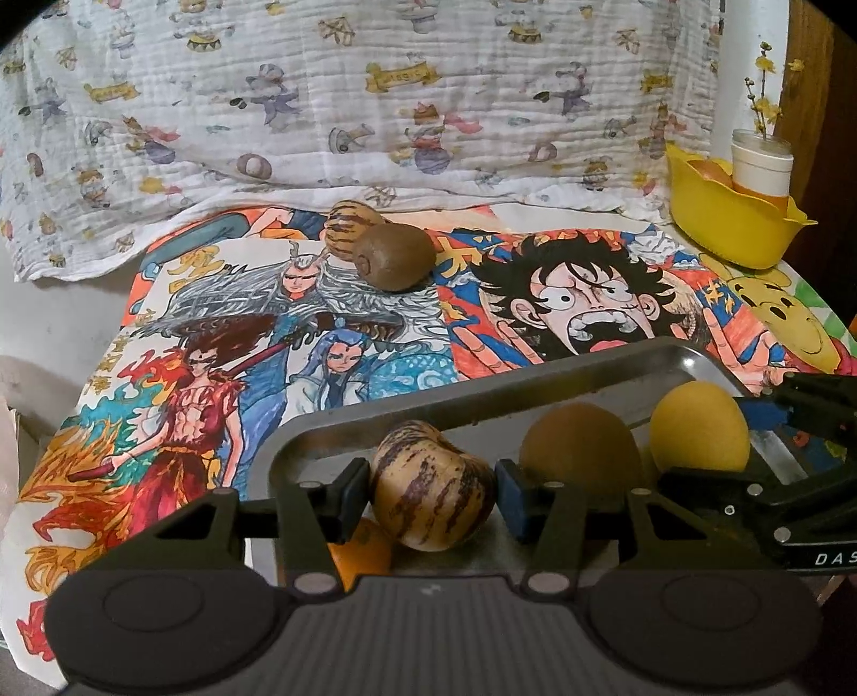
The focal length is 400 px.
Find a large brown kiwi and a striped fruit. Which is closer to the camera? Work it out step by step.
Large brown kiwi: pixel (394, 257), depth ≈ 27.6 cm
Striped fruit: pixel (433, 494), depth ≈ 12.9 cm
Comparison: 12.9 < 27.6
Answer: striped fruit
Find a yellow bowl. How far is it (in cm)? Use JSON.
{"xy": [742, 228], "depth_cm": 31.5}
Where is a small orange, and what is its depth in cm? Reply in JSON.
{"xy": [367, 554], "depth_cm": 13.1}
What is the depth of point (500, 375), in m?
0.221
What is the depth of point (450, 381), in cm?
23.3
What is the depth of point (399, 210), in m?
0.386
